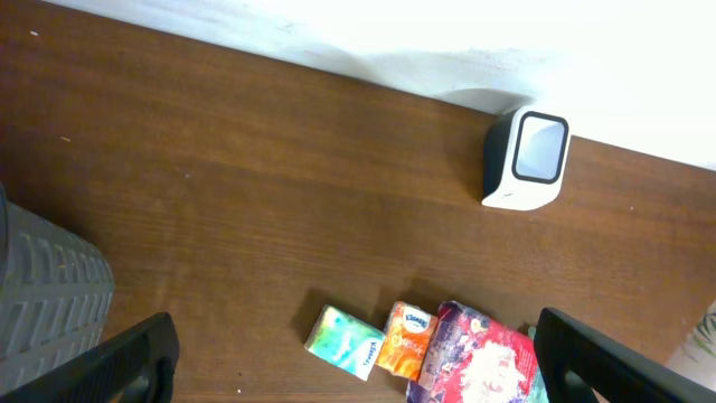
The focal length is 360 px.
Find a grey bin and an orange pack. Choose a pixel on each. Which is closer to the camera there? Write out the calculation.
Grey bin: pixel (56, 272), depth ≈ 22.7 cm
Orange pack: pixel (411, 325), depth ≈ 42.1 cm
Compare the depths: 22.7 < 42.1
Closer: grey bin
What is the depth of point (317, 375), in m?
0.407
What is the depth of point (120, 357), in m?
0.075
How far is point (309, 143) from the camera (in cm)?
45.9
